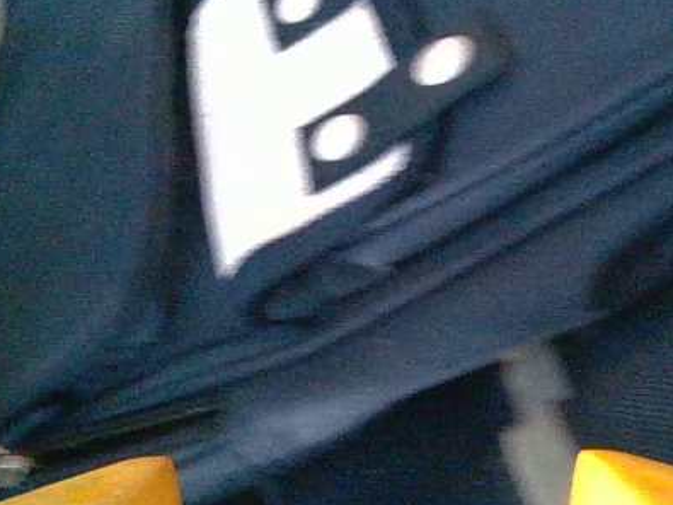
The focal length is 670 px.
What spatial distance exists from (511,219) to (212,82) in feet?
0.38

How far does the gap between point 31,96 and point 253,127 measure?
12.6 cm

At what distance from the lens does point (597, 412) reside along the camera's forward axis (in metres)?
0.12

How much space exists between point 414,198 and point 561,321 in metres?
0.04

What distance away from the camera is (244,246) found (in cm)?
17.6

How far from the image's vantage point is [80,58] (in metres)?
0.26

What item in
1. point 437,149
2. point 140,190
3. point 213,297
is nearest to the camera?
point 437,149

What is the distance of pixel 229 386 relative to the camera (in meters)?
0.17

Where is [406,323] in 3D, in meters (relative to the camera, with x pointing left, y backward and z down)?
(-0.016, -0.147, 0.016)

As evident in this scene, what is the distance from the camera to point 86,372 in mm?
187

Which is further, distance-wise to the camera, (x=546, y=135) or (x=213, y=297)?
(x=213, y=297)

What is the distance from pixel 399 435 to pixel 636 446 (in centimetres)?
5.1

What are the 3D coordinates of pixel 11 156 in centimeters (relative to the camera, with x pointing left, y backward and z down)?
(12.5, -26.0, -3.7)

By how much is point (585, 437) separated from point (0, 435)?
159mm

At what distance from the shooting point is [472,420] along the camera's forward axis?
139mm

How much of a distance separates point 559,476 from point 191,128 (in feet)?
0.48

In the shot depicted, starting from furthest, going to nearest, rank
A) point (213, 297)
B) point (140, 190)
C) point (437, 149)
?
1. point (140, 190)
2. point (213, 297)
3. point (437, 149)

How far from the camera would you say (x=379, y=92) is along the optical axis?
0.17 m

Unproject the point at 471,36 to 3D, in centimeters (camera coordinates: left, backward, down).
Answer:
(-3.3, -16.2, -5.3)

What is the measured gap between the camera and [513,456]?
0.13m

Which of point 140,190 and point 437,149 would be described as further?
point 140,190

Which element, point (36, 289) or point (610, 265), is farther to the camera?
point (36, 289)

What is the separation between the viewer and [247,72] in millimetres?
206
